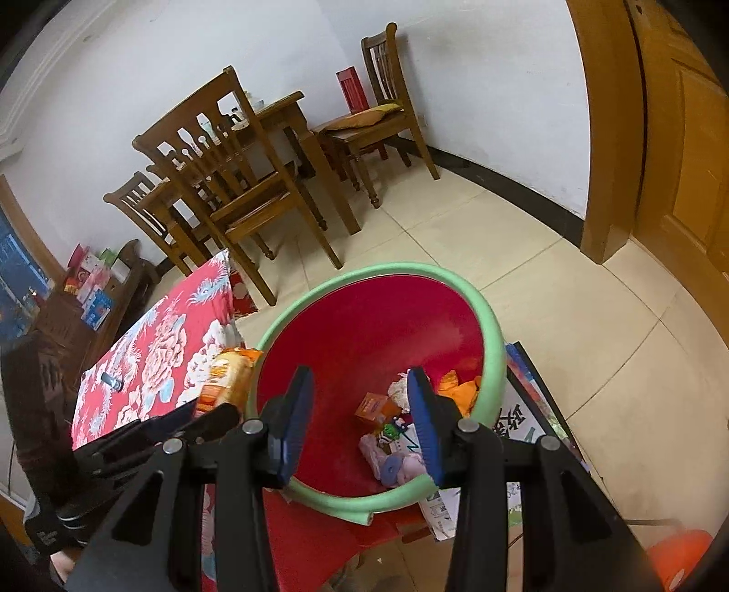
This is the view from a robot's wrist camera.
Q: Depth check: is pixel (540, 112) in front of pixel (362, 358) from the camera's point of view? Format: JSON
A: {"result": false}
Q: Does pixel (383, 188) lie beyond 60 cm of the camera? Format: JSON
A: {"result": true}
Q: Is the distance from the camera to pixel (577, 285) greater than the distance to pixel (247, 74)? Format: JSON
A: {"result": false}
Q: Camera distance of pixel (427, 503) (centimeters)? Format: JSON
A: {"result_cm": 31.8}
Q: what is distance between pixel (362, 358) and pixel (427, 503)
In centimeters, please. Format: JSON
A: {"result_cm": 24.2}
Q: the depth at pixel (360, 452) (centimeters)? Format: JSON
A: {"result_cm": 37.8}
